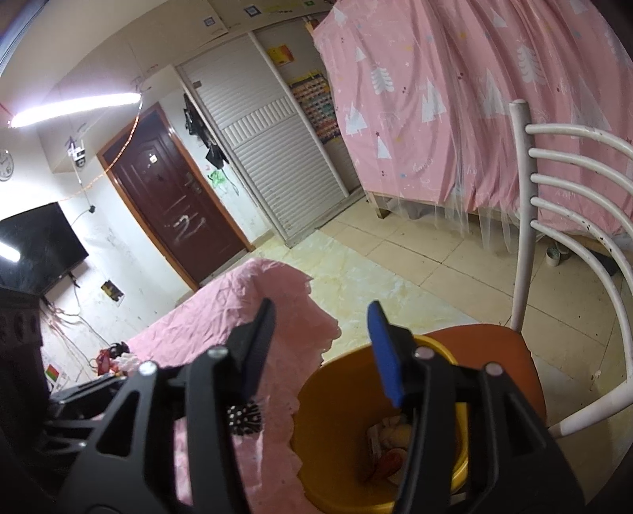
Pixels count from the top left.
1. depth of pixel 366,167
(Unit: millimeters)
1575 mm
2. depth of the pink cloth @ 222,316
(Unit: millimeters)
299 mm
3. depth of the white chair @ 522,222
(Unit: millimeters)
275 mm
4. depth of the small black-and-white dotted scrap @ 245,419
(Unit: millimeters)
169 mm
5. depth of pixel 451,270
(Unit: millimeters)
1108 mm
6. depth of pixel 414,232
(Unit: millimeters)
1510 mm
